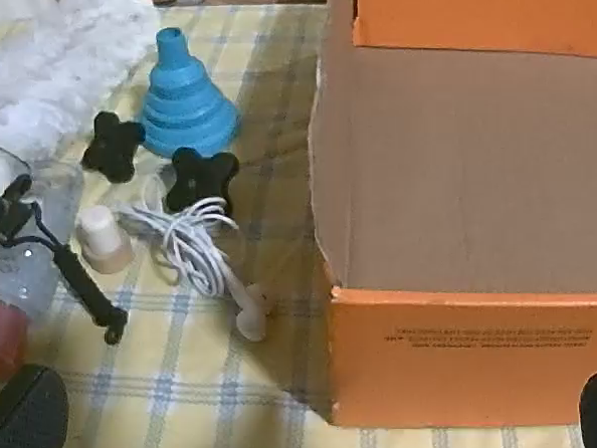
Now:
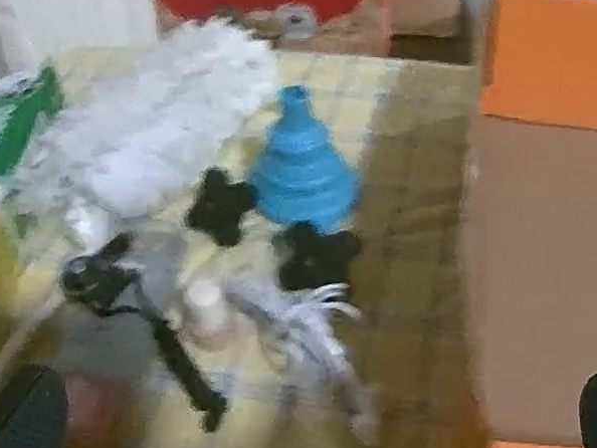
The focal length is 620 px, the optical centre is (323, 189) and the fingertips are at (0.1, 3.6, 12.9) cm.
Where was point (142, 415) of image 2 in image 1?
[50, 335]
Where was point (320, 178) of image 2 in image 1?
[199, 110]
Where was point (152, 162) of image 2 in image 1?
[46, 110]
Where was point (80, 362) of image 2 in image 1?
out of view
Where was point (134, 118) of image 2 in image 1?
[28, 73]
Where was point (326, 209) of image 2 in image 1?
[206, 138]
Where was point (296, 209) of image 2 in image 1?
[179, 140]
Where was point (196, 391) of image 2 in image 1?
[96, 307]
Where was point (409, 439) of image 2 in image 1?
[293, 332]
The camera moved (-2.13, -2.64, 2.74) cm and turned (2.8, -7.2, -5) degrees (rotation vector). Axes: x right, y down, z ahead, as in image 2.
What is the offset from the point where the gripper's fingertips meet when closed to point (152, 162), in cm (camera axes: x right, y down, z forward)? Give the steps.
Match in image 1: (46, 110)
Lens distortion: too large to triangulate
Estimated depth ≈ 32.4 cm
Right of the camera ≈ -9.2 cm
Down from the camera ≈ -1.5 cm
From the fingertips = (right, down, depth) - fingertips = (-9.2, -1.5, 32.4) - (0.1, 3.6, 12.9) = (-9.3, -5.1, 19.5) cm
Would the fingertips close on that exact spot? no
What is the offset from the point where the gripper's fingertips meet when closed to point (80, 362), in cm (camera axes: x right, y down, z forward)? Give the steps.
Match in image 1: out of view, so can't triangulate
Estimated depth ≈ 24.5 cm
Right of the camera ≈ -10.4 cm
Down from the camera ≈ 7.4 cm
From the fingertips = (right, down, depth) - fingertips = (-10.4, 7.4, 24.5) - (0.1, 3.6, 12.9) = (-10.5, 3.8, 11.6) cm
Would the fingertips close on that exact spot? no
